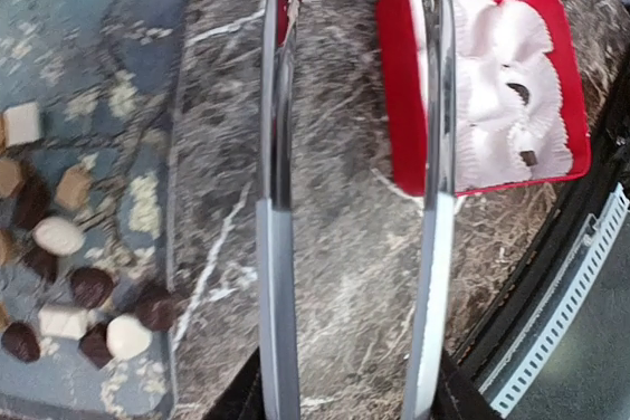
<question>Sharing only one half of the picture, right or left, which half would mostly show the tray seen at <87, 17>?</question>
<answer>Left</answer>
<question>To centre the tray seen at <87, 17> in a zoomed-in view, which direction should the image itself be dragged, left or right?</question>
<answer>Right</answer>
